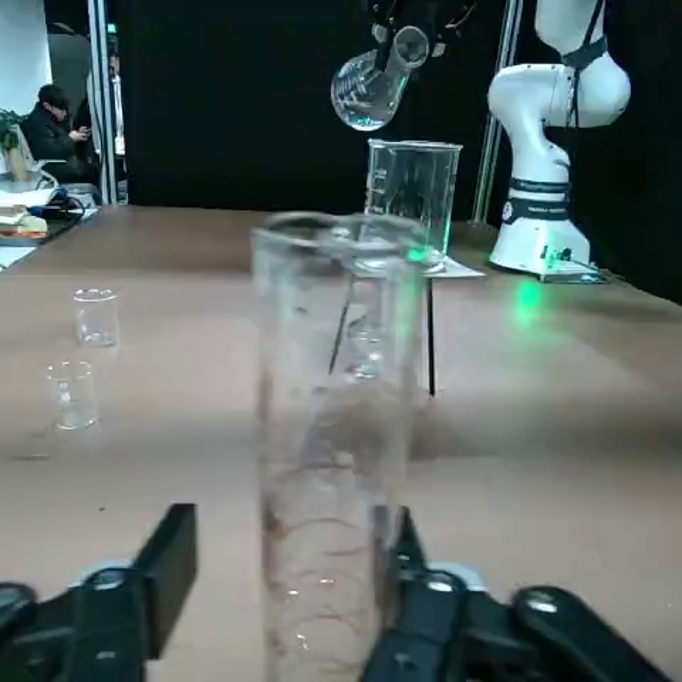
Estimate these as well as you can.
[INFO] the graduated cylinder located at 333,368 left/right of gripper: right
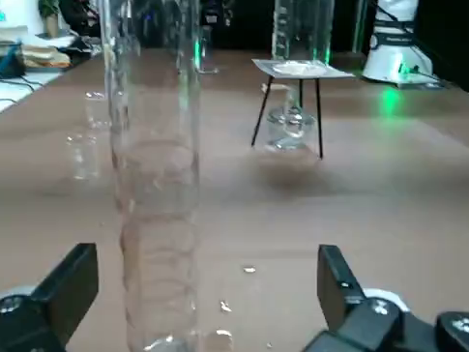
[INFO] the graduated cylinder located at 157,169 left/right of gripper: left
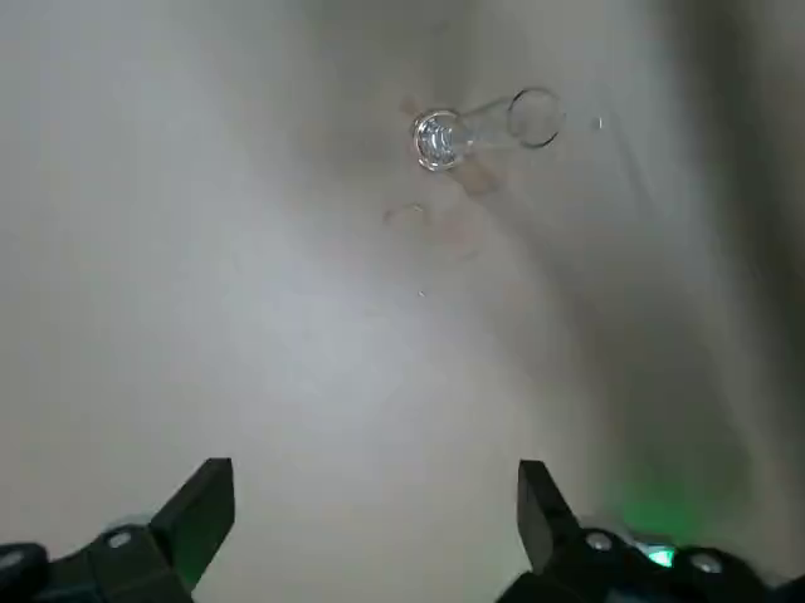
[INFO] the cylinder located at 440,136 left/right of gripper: right
